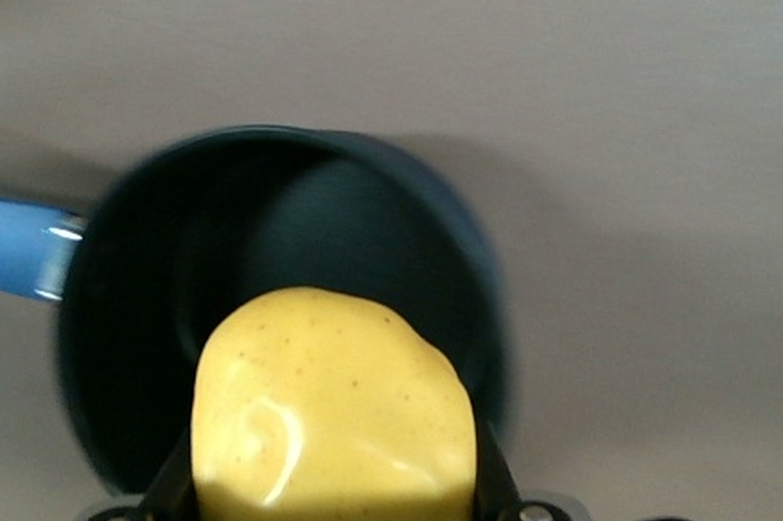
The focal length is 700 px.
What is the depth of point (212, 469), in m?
0.13
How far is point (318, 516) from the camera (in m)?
0.12
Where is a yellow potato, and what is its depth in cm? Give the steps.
Location: (333, 423)
Opposite edges: (193, 458), (475, 458)
Apparent size = 475 − 193 = 282 px
Real size ≈ 5.4 cm
Depth = focal length × real size ÷ apparent size = 700 × 5.4 ÷ 282 = 13.4 cm
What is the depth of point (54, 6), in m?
0.33
